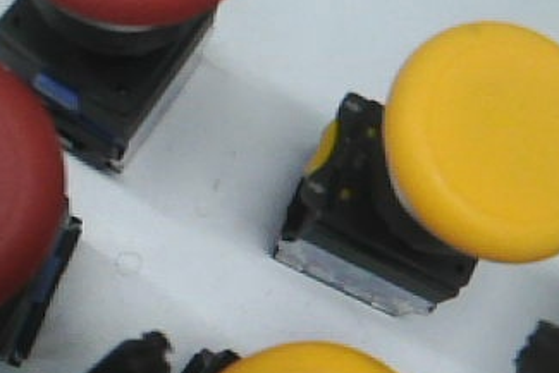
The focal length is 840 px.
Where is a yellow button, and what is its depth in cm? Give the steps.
Pixel: (503, 155)
Opposite edges: (500, 23), (500, 260)
Size in pixels = 260 − 23 = 237 px
True size ≈ 3.8 cm
Depth = focal length × true size / size in pixels = 840 × 3.8 / 237 = 13.5 cm
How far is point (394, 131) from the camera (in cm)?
12.6
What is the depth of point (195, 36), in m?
0.162
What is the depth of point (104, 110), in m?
0.155
